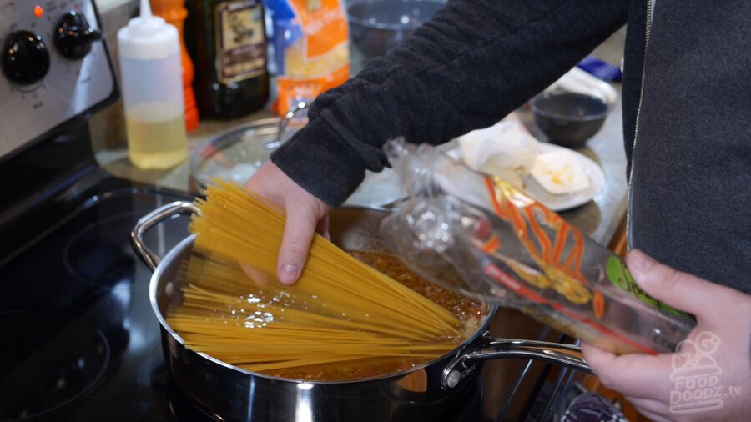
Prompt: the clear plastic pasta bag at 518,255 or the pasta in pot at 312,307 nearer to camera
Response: clear plastic pasta bag

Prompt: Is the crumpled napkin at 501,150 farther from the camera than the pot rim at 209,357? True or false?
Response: true

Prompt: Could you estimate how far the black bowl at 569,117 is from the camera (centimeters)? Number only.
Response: 167.6

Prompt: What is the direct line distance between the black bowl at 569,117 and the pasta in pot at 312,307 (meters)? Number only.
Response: 0.602

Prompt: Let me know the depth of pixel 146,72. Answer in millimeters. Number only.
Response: 1500

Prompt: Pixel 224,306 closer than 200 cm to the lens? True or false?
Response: true

